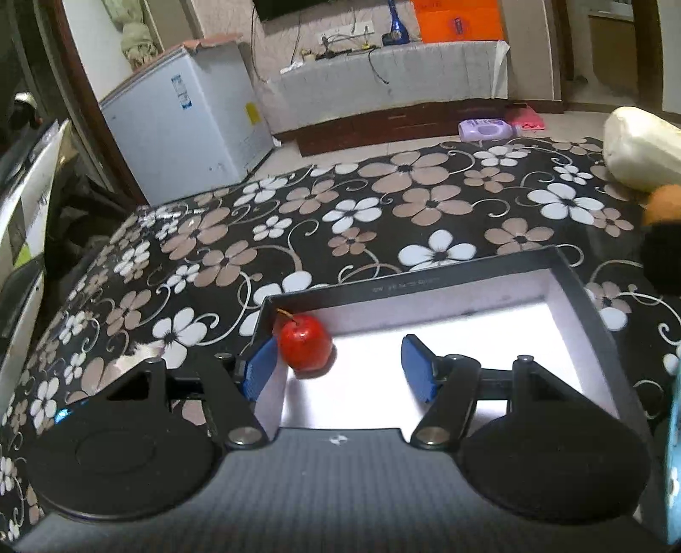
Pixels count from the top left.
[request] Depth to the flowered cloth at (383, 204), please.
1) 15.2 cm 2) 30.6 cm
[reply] 2
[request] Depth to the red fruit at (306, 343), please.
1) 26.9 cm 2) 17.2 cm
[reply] 2
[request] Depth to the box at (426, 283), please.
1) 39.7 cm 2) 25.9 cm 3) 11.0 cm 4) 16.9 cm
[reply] 4
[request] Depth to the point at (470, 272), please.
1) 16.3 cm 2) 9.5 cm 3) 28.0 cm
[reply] 1
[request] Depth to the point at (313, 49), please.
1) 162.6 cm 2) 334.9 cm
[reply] 1
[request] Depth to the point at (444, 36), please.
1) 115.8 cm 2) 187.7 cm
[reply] 1
